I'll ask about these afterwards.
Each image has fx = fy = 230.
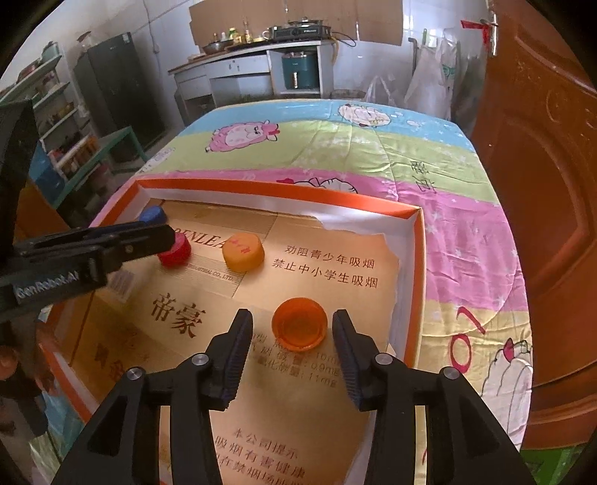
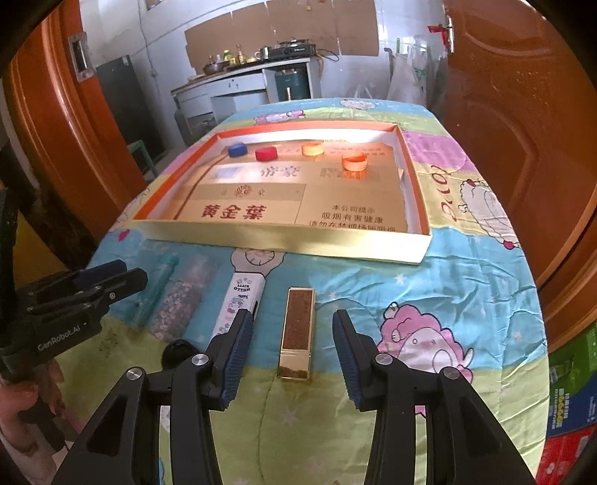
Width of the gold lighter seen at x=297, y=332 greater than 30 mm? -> No.
